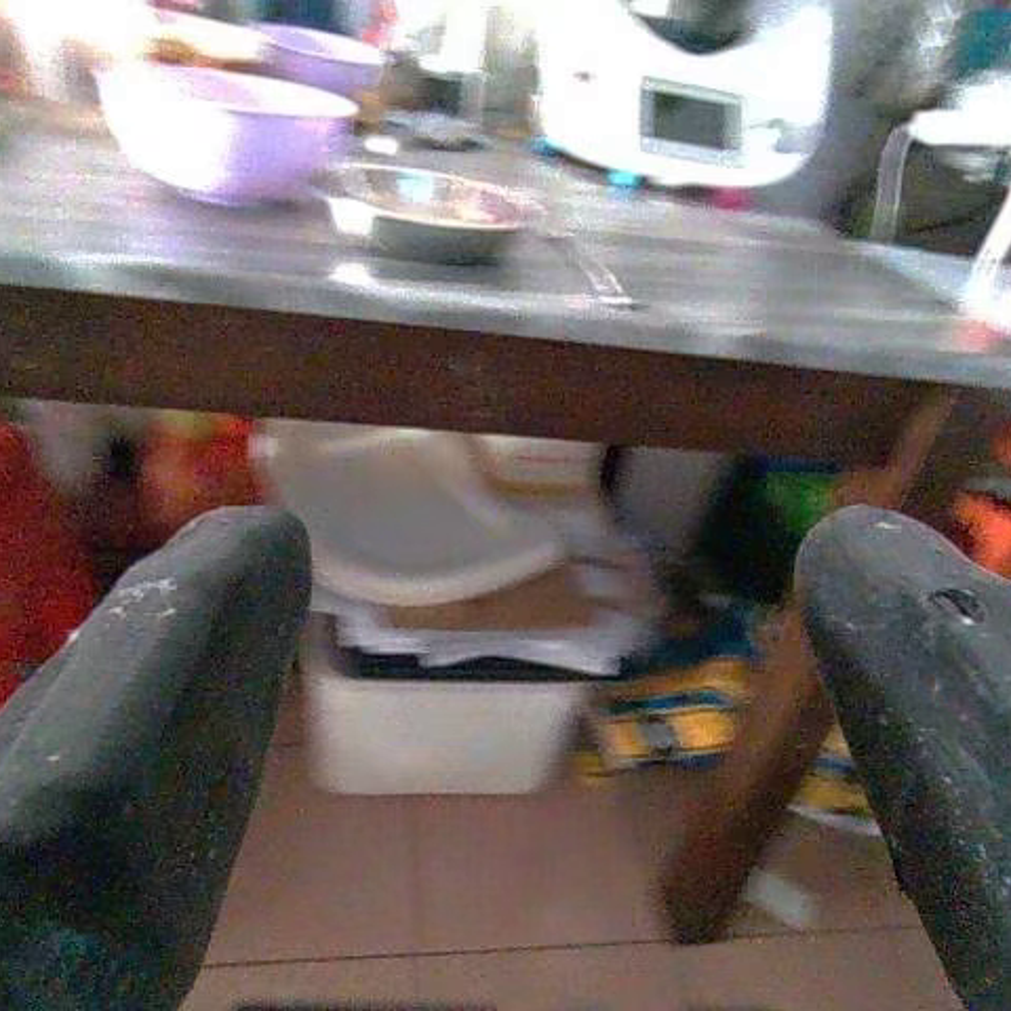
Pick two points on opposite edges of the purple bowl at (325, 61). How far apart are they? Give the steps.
True size: about 10.4 cm
Edge pixels: (270, 47), (380, 75)
Size in the image = sqrt((380 - 270)^2 + (75 - 47)^2) = 114 px
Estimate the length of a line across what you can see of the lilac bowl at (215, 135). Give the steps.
True size: about 14.1 cm
Edge pixels: (106, 119), (335, 154)
Size in the image = sqrt((335 - 106)^2 + (154 - 119)^2) = 232 px
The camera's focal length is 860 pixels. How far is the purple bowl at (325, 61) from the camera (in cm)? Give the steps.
Depth = focal length * true size / size in the image = 860 * 10.4 / 114 = 78.5 cm
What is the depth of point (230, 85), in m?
0.573
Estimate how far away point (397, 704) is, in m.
0.925
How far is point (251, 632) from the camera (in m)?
0.079
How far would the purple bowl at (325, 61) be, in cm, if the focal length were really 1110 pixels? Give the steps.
Depth = focal length * true size / size in the image = 1110 * 10.4 / 114 = 101.3 cm
